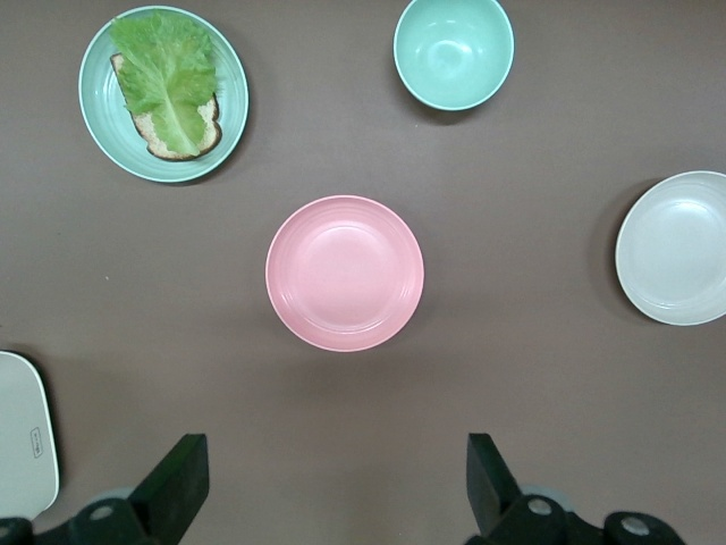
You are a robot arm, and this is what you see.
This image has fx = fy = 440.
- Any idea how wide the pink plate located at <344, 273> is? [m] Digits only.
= 0.20
